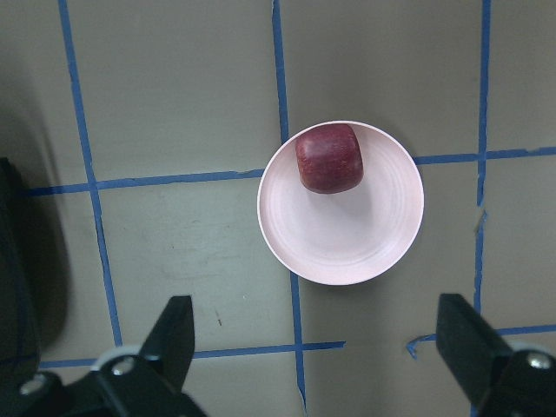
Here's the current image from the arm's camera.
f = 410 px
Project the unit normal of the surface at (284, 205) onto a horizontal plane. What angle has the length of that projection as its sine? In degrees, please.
13

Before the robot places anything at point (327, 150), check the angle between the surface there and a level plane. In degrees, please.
21

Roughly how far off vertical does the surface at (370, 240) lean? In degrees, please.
81

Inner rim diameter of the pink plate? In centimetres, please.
18.5

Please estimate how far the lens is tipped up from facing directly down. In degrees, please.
12

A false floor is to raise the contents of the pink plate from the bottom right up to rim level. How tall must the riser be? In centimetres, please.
2.1

